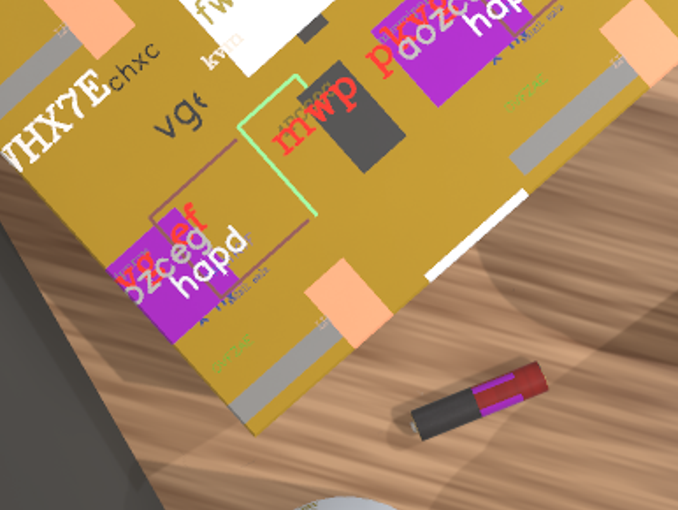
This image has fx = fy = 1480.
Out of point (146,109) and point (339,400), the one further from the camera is point (339,400).
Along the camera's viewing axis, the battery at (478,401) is forty-seven centimetres out.
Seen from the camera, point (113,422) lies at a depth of forty-eight centimetres.
